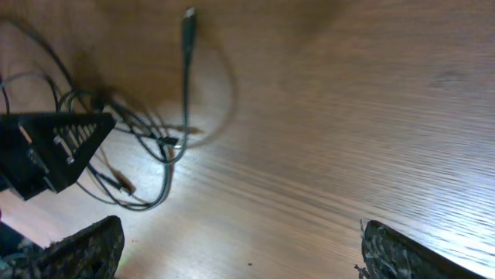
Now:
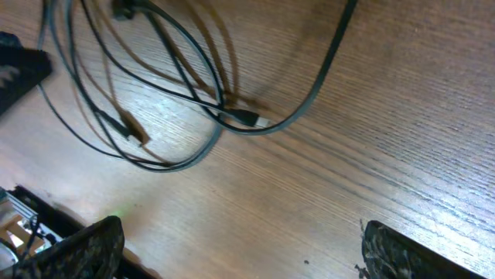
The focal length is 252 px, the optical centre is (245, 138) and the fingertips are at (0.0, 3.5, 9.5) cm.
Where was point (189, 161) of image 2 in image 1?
[159, 198]
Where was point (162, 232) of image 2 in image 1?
[167, 269]
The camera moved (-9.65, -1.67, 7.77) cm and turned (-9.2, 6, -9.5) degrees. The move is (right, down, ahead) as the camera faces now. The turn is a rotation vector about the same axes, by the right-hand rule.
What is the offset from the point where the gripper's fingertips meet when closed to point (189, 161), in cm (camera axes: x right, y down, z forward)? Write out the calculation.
In image 1: (159, 198)
Lens distortion: small
Without the rotation = (159, 198) rotated by (9.2, -6, 9.5) degrees = (125, 141)
Disparity in x = 125 - 189 = -64 px
Pixels from centre = 125 - 245 = -120 px
Depth = (focal length * move right - pixels from centre * move ahead) / disparity = (252 * (-9.65) - (-120) * 7.77) / (-64) = (-2431.8 - (-932.4)) / (-64) = -1499.4 / (-64) = 23.4 cm
Right of the camera = (x - centre x) * depth / focal length = (189 - 245) * 23.4 / 252 = -5.2 cm
Down from the camera = (y - centre y) * depth / focal length = (161 - 138) * 23.4 / 252 = 2.1 cm
Offset = (right, down, depth) - fingertips = (-5.2, 2.1, 23.4) - (0.0, 3.5, 9.5) = (-5.2, -1.4, 13.9) cm
Would closing now pinch that exact spot? no
